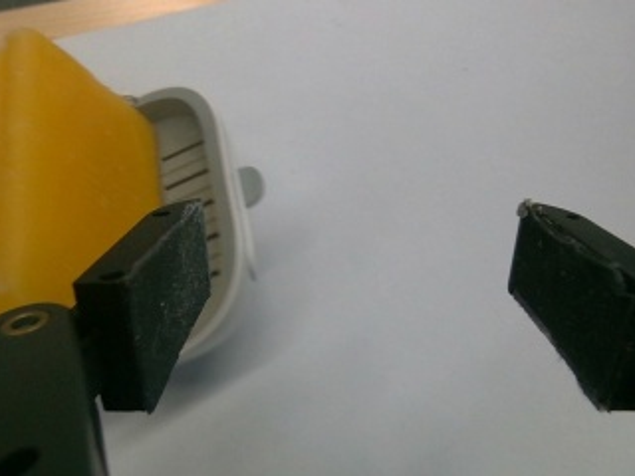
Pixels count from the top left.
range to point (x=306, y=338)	8.3 in
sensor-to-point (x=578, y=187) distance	11.0 in
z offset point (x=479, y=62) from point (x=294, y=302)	4.3 in
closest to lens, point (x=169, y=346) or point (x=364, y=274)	Point (x=169, y=346)
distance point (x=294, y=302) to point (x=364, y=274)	1.6 in
